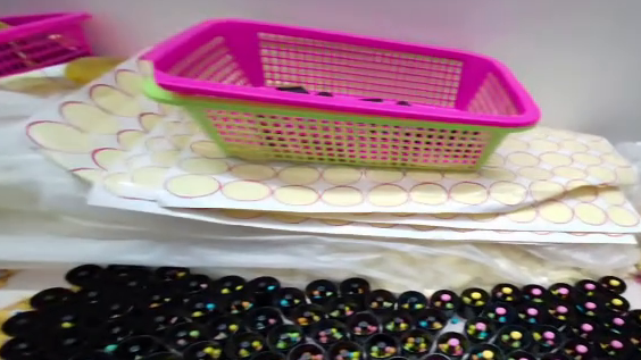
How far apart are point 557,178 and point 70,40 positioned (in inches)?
24.12

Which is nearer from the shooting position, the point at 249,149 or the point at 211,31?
the point at 249,149

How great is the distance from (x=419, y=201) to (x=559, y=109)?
17.77 inches

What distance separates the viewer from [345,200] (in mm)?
376

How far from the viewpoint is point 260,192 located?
14.88 inches

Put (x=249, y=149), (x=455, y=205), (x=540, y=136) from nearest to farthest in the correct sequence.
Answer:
1. (x=455, y=205)
2. (x=249, y=149)
3. (x=540, y=136)

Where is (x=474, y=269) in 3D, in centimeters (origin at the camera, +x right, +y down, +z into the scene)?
(16.4, 12.4, 35.7)

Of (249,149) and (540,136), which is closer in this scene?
(249,149)

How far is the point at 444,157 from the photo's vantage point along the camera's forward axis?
383 millimetres

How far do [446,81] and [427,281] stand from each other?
367 mm

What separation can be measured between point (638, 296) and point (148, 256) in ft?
1.761

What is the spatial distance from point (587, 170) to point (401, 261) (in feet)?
0.879

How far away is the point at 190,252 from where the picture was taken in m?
0.390

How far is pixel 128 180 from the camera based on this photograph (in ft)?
1.265

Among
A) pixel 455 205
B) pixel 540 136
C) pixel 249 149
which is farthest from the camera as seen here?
pixel 540 136

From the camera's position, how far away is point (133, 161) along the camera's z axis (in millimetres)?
414

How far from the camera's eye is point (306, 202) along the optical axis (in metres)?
0.373

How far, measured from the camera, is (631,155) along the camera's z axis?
0.447m

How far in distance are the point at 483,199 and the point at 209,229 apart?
0.880ft

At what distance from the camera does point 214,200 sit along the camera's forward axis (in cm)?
36.6

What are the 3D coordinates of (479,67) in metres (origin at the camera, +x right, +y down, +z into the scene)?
(0.205, -0.193, 0.489)

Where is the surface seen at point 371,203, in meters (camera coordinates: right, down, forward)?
(0.051, 0.029, 0.372)
